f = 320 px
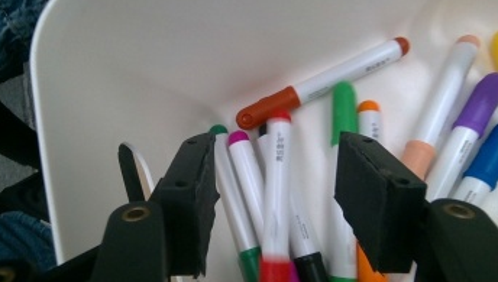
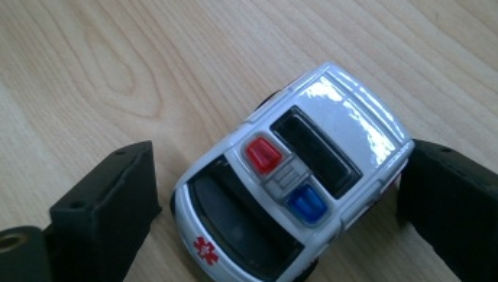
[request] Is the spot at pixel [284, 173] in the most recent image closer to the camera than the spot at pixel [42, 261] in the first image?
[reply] Yes
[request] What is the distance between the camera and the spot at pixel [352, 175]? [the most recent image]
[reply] Roughly 67 mm
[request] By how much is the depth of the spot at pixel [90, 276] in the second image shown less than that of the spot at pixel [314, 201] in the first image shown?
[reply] 147 mm
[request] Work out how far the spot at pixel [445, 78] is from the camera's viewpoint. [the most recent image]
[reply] Roughly 112 mm
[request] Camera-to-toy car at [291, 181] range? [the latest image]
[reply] Roughly 62 mm
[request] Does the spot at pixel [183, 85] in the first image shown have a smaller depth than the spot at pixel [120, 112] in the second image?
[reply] No
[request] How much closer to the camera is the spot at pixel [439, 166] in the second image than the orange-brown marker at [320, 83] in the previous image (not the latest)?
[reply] 146 mm
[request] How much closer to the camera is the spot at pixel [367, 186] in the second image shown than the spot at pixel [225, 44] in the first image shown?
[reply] 105 mm
